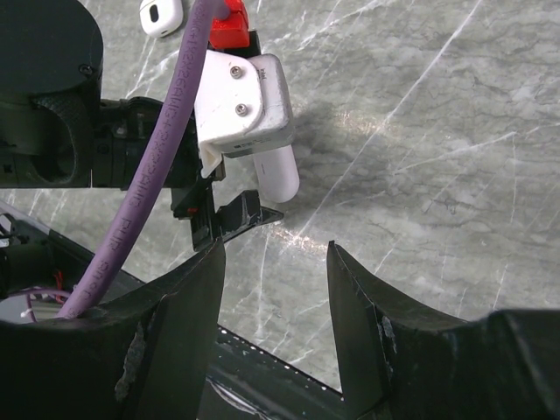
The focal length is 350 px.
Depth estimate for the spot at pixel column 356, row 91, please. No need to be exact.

31 cm

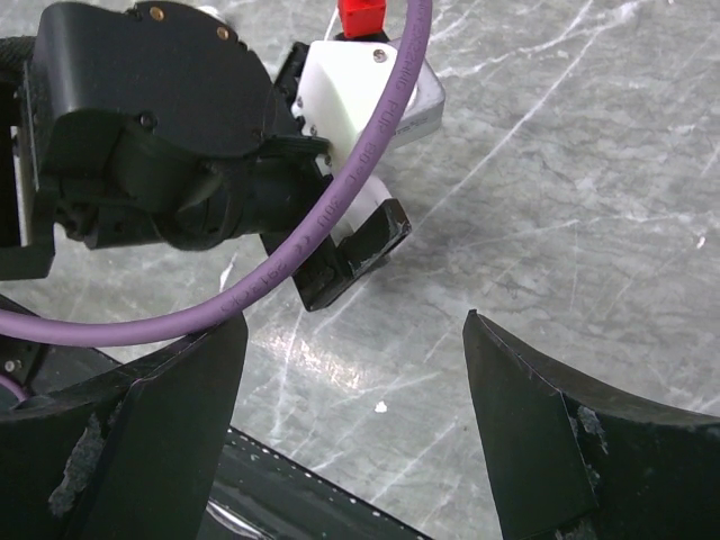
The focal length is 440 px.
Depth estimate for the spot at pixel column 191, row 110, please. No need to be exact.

14 cm

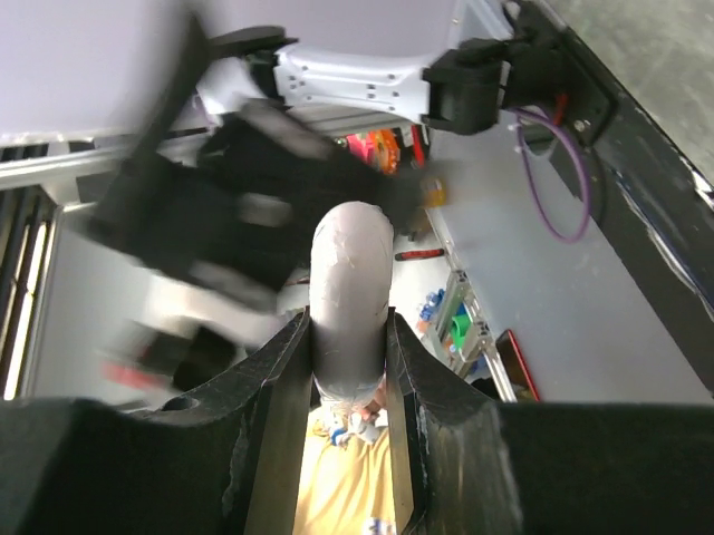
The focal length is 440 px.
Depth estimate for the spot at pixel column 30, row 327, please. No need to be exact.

271 cm

